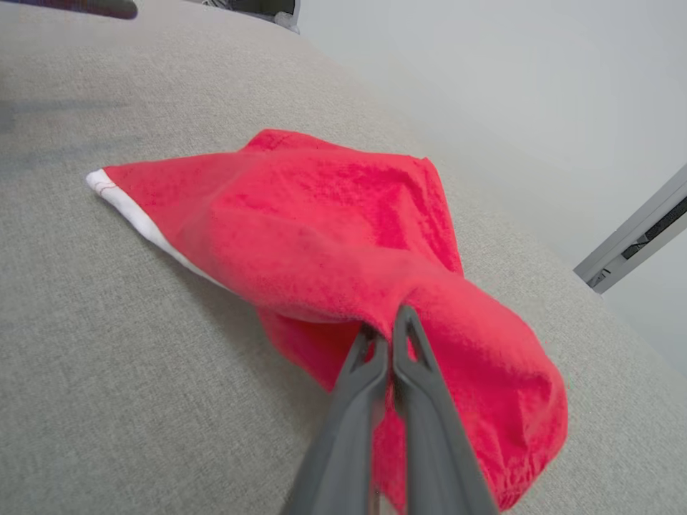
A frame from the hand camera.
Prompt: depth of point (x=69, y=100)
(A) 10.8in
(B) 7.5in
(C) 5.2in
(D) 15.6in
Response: (A)

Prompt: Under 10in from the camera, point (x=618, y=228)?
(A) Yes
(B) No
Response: (B)

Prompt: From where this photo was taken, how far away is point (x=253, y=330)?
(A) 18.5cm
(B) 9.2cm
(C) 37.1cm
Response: (A)

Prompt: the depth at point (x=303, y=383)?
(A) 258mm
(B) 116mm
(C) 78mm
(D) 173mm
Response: (D)

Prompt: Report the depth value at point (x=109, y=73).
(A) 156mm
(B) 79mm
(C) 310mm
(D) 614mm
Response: (C)

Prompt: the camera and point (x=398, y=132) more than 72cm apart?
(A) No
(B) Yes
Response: (A)

